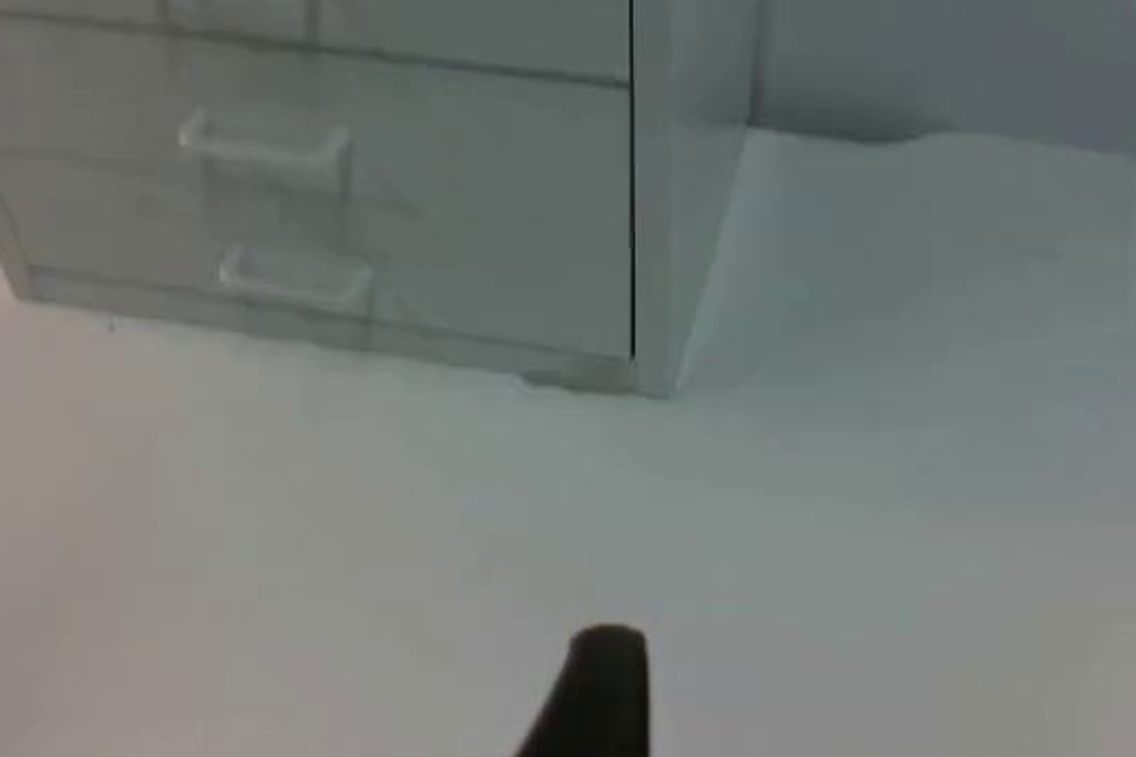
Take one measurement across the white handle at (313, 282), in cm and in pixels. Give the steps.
Physical span ≈ 7.3 cm
Opposite edges: (220, 269), (370, 291)
Span in the image = √((370 - 220)² + (291 - 269)²) = 152 px
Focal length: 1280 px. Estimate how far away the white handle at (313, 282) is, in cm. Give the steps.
Depth = focal length × physical span / span in the image = 1280 × 7.3 / 152 = 61.5 cm
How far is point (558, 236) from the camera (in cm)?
56.1
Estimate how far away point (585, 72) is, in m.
0.501
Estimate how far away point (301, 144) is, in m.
0.555
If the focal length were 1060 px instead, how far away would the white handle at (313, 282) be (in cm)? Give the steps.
Depth = focal length × physical span / span in the image = 1060 × 7.3 / 152 = 50.9 cm
